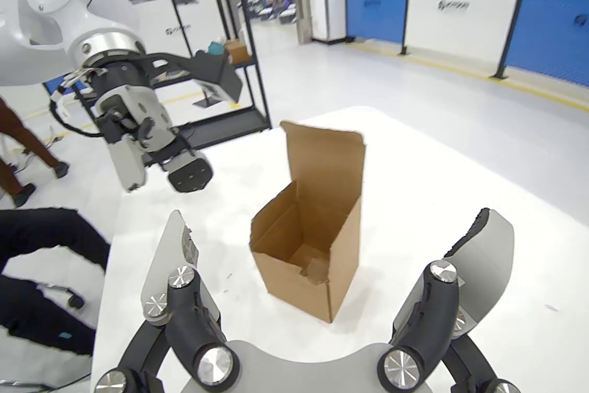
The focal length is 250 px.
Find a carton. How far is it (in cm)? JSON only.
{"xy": [308, 252], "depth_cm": 32.2}
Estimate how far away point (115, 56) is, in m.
0.249
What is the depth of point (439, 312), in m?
0.069
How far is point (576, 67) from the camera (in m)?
1.732
